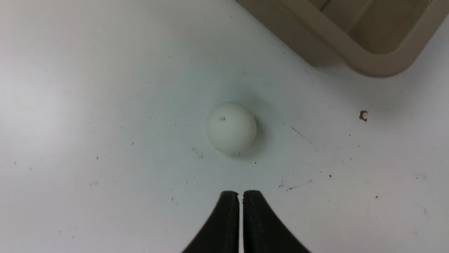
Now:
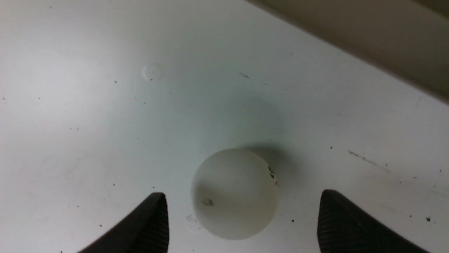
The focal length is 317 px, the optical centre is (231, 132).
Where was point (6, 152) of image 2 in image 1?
[83, 83]
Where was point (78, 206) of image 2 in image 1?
[121, 127]
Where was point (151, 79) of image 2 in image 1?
[189, 63]
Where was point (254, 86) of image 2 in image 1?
[246, 81]
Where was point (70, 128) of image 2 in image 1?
[132, 78]
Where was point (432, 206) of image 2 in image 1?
[332, 167]
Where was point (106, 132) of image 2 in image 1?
[154, 86]
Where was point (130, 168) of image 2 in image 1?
[163, 110]
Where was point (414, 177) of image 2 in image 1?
[324, 149]
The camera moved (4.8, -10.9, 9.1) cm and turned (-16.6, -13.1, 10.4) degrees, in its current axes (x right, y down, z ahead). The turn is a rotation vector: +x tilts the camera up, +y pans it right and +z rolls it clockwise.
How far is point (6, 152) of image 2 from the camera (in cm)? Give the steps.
In image 1: (83, 83)
Lens distortion: small
Without the rotation = (83, 83) rotated by (16.6, 13.1, -10.4) degrees = (142, 12)
Parallax in y = 12 − 152 = -140 px
Pixels from centre = 12 − 132 = -120 px
Depth = (focal length × move down − pixels from centre × move ahead) ÷ parallax = (317 × (-10.9) − (-120) × 9.1) ÷ (-140) = (-3455.3 − (-1092)) ÷ (-140) = -2363.3 ÷ (-140) = 16.9 cm
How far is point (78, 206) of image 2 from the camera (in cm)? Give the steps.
In image 1: (121, 127)
Lens distortion: small
Without the rotation = (121, 127) rotated by (16.6, 13.1, -10.4) degrees = (187, 49)
Parallax in y = 49 − 206 = -157 px
Pixels from centre = 49 − 132 = -83 px
Depth = (focal length × move down − pixels from centre × move ahead) ÷ parallax = (317 × (-10.9) − (-83) × 9.1) ÷ (-157) = (-3455.3 − (-755.3)) ÷ (-157) = -2700 ÷ (-157) = 17.2 cm
